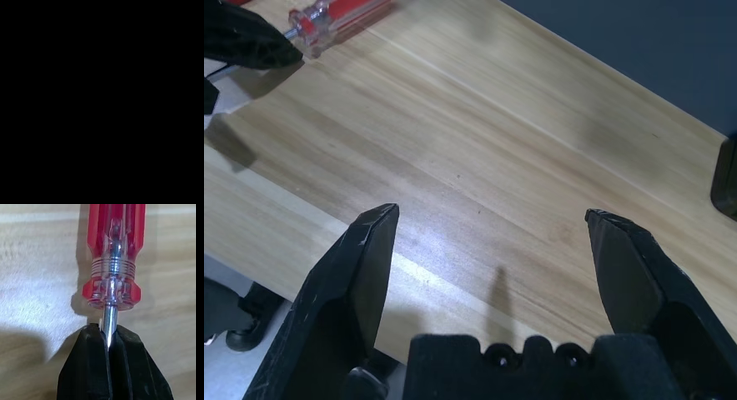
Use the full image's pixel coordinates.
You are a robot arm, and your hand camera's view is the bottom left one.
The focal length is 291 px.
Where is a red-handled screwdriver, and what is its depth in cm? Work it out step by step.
Pixel: (116, 211)
Edge pixels: (87, 241), (142, 244)
Span in the image = √((142 − 87)² + (244 − 241)²) = 55 px
Real span ≈ 2.2 cm
Distance = focal length × real span ÷ span in the image = 291 × 2.2 ÷ 55 = 11.6 cm
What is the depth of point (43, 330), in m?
0.126
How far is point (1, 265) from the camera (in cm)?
12.7
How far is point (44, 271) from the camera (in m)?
0.129
